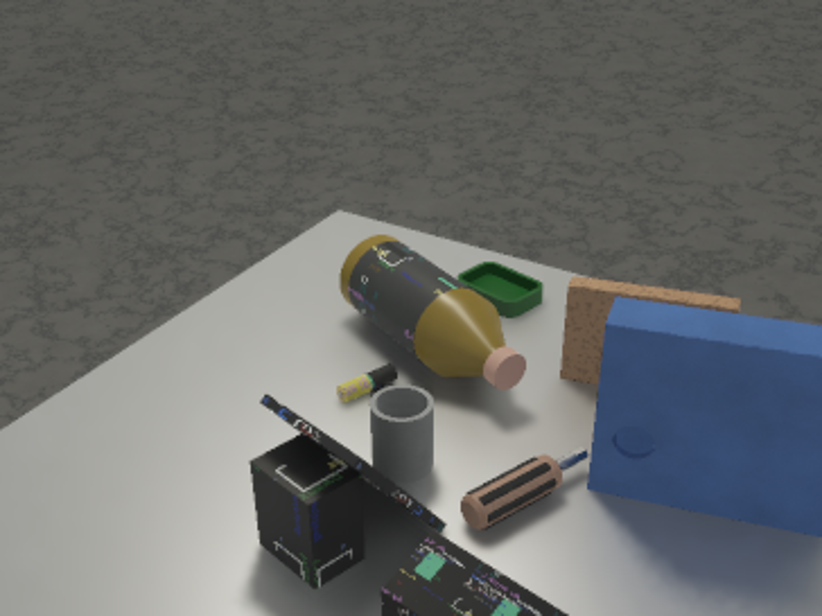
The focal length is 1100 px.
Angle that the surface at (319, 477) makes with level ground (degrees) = 0°
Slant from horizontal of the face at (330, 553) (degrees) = 90°
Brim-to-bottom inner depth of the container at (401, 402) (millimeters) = 46 millimetres
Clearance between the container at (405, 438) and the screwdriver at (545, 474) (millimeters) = 47 millimetres
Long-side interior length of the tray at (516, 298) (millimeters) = 62 millimetres
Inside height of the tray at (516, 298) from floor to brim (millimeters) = 11 millimetres
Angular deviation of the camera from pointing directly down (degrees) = 60°
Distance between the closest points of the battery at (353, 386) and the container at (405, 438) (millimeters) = 62 millimetres
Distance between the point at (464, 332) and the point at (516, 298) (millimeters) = 153 millimetres
